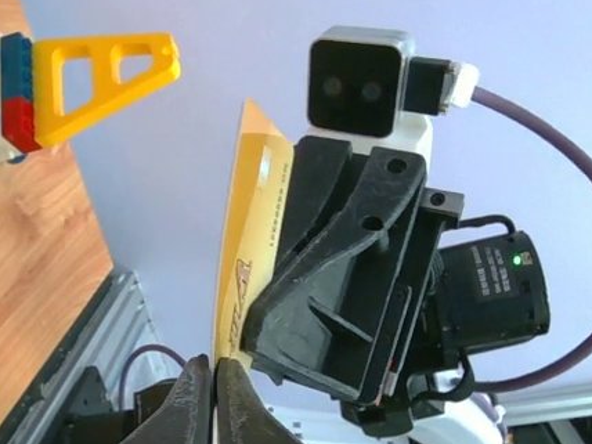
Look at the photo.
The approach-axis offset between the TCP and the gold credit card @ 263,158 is 4 centimetres.
